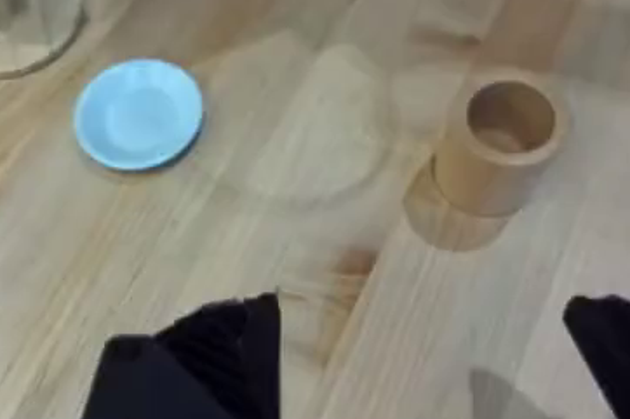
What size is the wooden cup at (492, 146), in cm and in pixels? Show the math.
Real size ≈ 7.7 cm
Edges: (456, 207), (533, 79)
Size in pixels = √((533 − 456)² + (207 − 79)²) = 149 px
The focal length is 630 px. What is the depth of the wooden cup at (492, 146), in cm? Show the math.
Depth = focal length × real size / size in pixels = 630 × 7.7 / 149 = 32.6 cm
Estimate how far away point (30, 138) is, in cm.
39.8
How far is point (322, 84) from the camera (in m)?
0.401
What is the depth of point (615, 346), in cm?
15.6
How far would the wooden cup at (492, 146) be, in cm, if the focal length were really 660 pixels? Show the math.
Depth = focal length × real size / size in pixels = 660 × 7.7 / 149 = 34.1 cm
